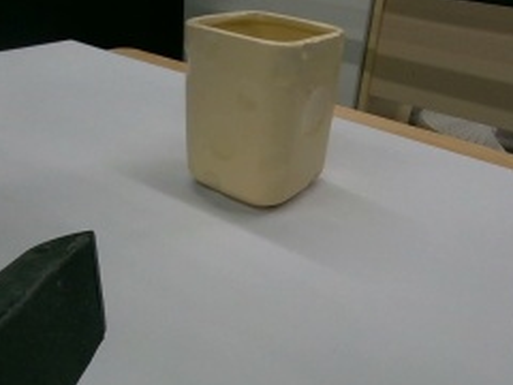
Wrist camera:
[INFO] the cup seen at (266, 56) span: 5.4 inches.
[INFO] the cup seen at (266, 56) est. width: 3.8 inches.
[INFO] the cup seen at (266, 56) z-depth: 10.0 inches.
